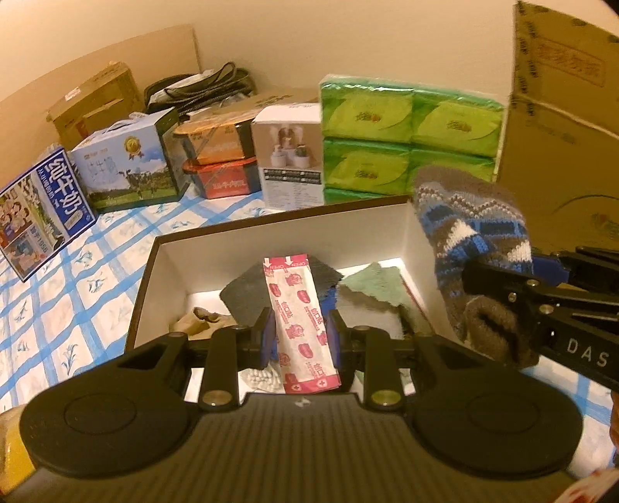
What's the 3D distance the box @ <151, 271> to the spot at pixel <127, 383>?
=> A straight line from the box @ <151, 271> to the spot at pixel <127, 383> would be 28.5 cm long.
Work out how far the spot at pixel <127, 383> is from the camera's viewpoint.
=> From the lens, the spot at pixel <127, 383> is about 5.8 cm away.
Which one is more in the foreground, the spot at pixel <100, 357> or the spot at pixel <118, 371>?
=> Between the spot at pixel <100, 357> and the spot at pixel <118, 371>, the one that comes first in depth is the spot at pixel <118, 371>.
